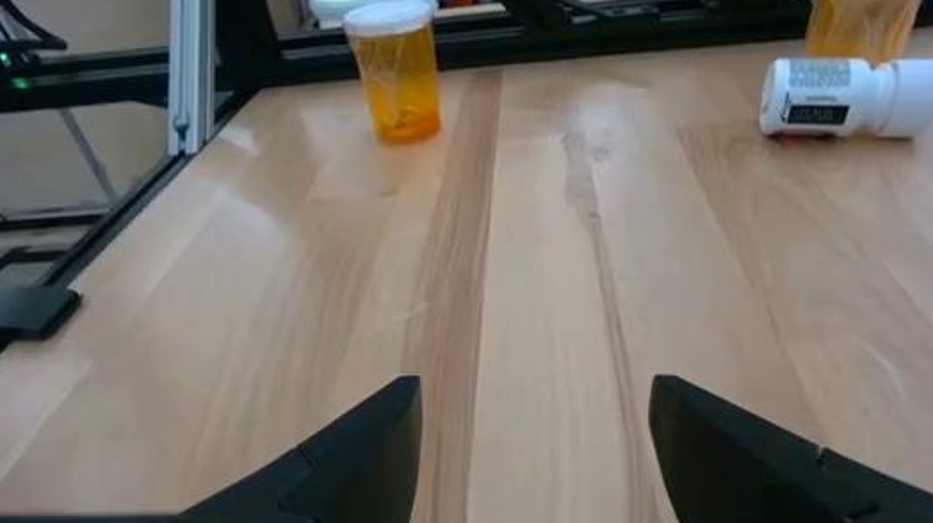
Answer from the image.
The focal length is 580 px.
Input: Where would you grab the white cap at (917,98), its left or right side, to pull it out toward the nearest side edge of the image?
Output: right
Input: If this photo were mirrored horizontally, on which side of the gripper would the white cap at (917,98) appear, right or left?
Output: left
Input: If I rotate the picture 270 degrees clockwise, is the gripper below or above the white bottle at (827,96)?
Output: below
